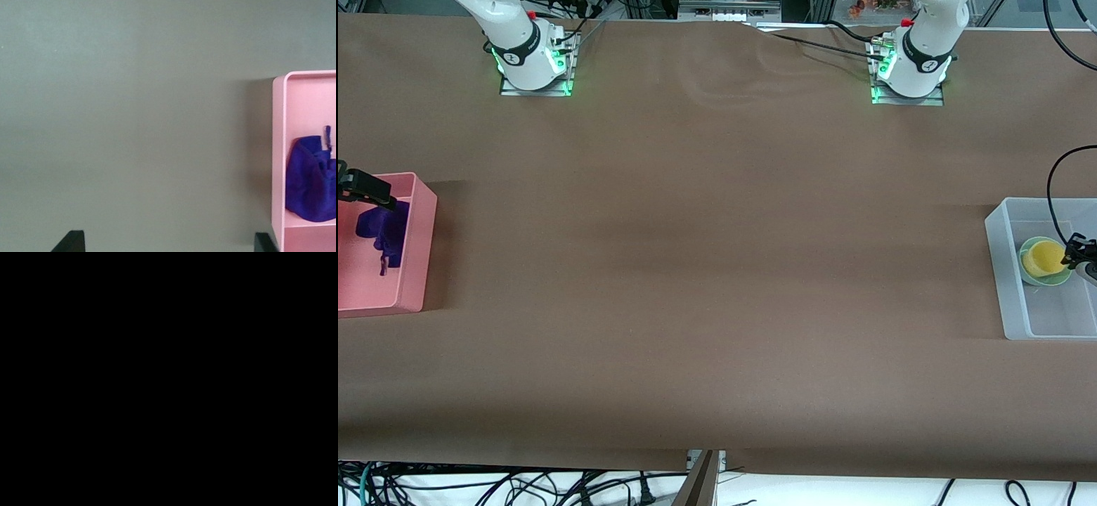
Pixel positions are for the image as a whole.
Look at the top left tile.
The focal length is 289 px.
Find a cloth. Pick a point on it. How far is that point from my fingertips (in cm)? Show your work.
Where the fingertips would meet: at (172, 238), depth ≈ 16.4 cm
Cloth: at (320, 189), depth ≈ 52.3 cm
Forward = object depth - fingertip depth = 52.3 - 16.4 = 35.9 cm
Right of the fingertips ≈ 24.5 cm
Down from the fingertips ≈ 4.1 cm
Distance = √(forward² + right² + down²) = √(35.9² + 24.5² + 4.1²) = 43.7 cm
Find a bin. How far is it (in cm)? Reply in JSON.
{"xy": [279, 177], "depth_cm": 50.3}
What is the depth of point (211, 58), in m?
0.522
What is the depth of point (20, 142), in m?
0.556
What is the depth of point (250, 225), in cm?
59.0
